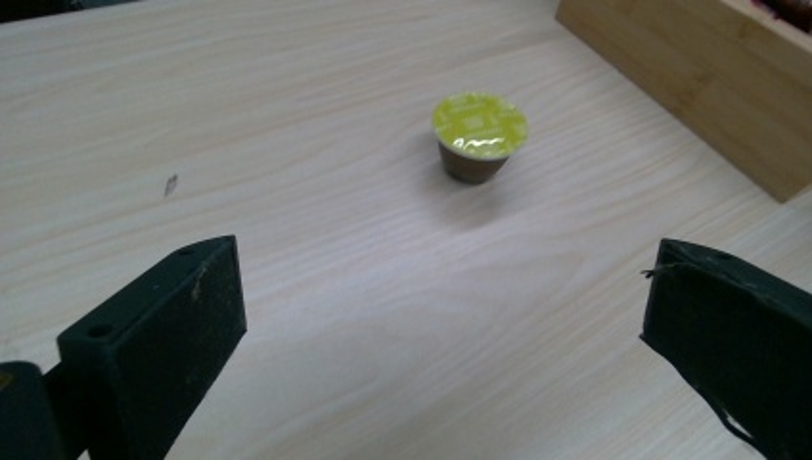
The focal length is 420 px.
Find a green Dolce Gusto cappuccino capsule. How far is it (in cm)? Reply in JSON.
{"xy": [481, 123], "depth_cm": 23.0}
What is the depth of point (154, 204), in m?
0.23
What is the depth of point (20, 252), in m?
0.21
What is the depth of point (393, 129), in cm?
27.6
